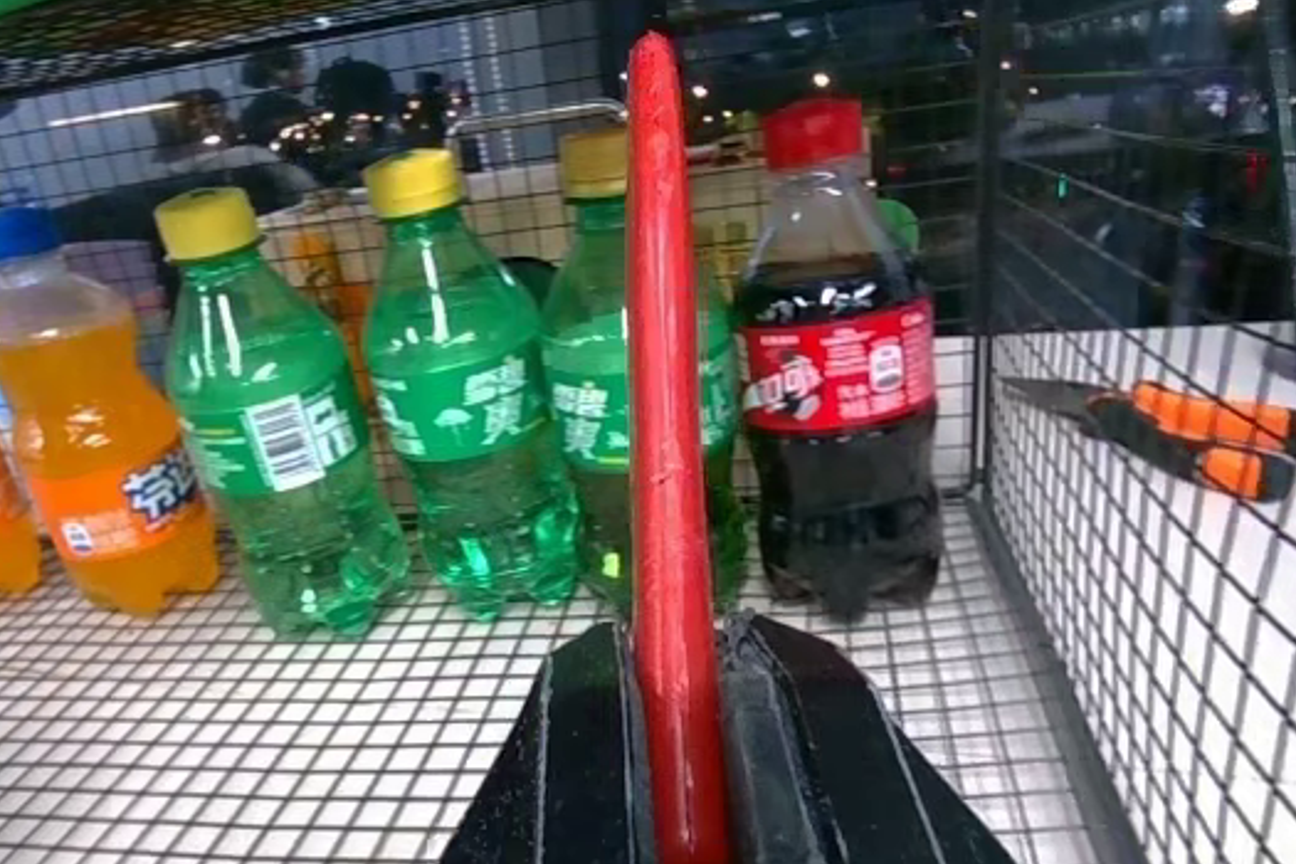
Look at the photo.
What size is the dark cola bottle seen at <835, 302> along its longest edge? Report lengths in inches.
I make the dark cola bottle seen at <835, 302> about 6.3 inches.
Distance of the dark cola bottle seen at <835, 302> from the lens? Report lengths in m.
The camera is 0.291 meters from the dark cola bottle seen at <835, 302>.
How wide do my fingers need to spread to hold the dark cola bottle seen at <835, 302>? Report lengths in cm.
Maybe 5.7 centimeters.
